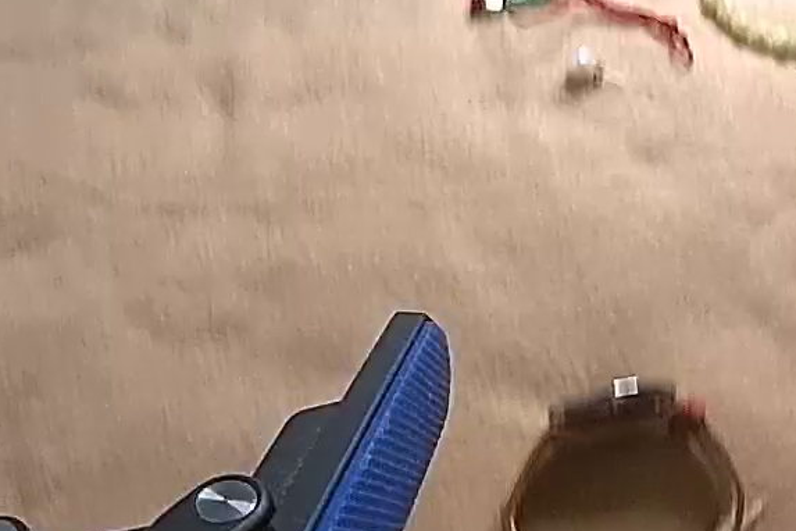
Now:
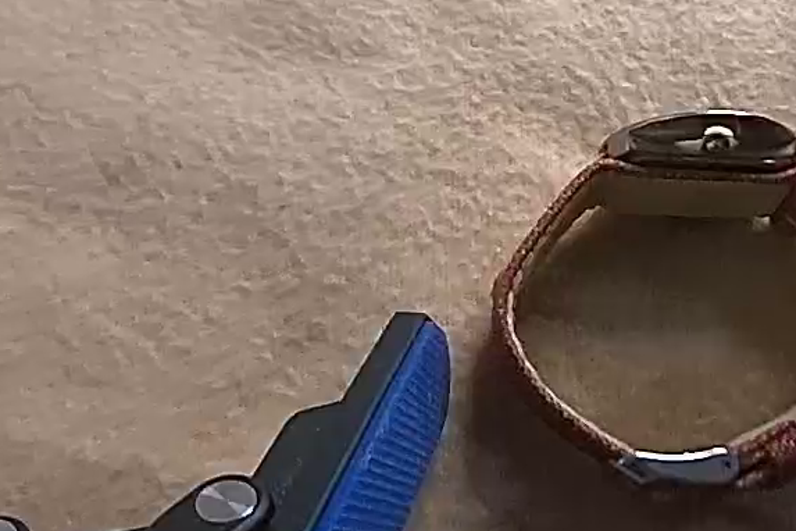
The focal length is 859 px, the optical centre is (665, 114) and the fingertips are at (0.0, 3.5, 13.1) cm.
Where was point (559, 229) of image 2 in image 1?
[533, 464]
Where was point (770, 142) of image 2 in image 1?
[656, 397]
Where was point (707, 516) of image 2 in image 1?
out of view
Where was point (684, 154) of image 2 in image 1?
[601, 414]
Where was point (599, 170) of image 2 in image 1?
[550, 432]
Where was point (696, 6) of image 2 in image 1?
[596, 279]
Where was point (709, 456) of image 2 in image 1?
out of view
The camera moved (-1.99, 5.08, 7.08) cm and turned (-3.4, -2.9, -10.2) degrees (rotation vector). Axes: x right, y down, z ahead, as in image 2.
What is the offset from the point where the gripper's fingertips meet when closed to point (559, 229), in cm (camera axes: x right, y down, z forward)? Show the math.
Match in image 1: (533, 464)
Lens distortion: too large to triangulate
Estimated depth: about 12.9 cm
Right of the camera = (x - centre x) * depth / focal length = (559 - 665) * 12.9 / 859 = -1.6 cm
Down from the camera = (y - centre y) * depth / focal length = (229 - 114) * 12.9 / 859 = 1.7 cm
Offset = (right, down, depth) - fingertips = (-1.6, 1.7, 12.9) - (0.0, 3.5, 13.1) = (-1.6, -1.8, -0.2) cm
Between the fingers? maybe
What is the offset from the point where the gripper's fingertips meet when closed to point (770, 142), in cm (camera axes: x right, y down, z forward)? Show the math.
Match in image 1: (656, 397)
Lens distortion: too large to triangulate
Estimated depth: about 13.4 cm
Right of the camera = (x - centre x) * depth / focal length = (770 - 665) * 13.4 / 859 = 1.6 cm
Down from the camera = (y - centre y) * depth / focal length = (142 - 114) * 13.4 / 859 = 0.4 cm
Offset = (right, down, depth) - fingertips = (1.6, 0.4, 13.4) - (0.0, 3.5, 13.1) = (1.6, -3.1, 0.3) cm
Between the fingers? no
